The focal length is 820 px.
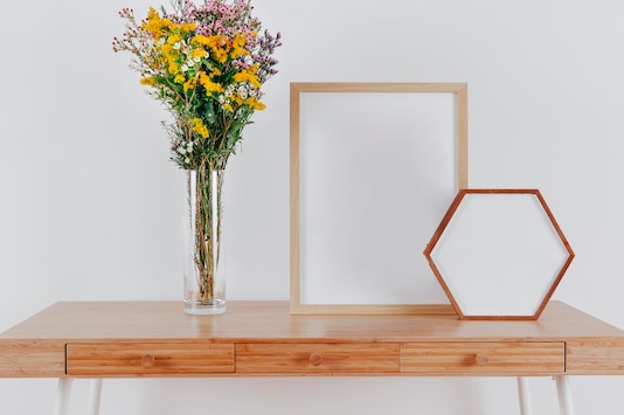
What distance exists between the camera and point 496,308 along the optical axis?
198cm

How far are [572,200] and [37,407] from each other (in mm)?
1664

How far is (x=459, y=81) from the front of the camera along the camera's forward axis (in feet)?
7.77

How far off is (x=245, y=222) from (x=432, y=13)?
2.66 ft

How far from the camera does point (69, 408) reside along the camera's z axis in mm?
2384

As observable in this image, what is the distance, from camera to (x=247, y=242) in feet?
7.82

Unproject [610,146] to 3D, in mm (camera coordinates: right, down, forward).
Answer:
(876, -178, 2414)

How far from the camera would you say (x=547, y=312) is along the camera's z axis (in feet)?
6.82

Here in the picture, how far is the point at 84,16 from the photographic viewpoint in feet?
7.76

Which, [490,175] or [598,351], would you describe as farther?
[490,175]

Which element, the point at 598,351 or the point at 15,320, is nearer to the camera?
the point at 598,351

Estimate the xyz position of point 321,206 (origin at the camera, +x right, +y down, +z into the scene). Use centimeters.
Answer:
(2, 0, 205)

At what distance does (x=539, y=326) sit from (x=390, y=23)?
0.98 metres

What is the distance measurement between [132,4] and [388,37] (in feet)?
2.44

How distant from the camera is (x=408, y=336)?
5.90ft

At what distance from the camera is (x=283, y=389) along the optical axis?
2395 mm

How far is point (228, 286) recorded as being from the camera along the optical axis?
7.81ft

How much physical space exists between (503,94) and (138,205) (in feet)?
3.62

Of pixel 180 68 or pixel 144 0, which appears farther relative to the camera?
pixel 144 0

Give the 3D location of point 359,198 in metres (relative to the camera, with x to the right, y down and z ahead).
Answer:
(0.12, -0.02, 2.05)

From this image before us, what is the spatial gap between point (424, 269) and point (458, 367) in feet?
1.08
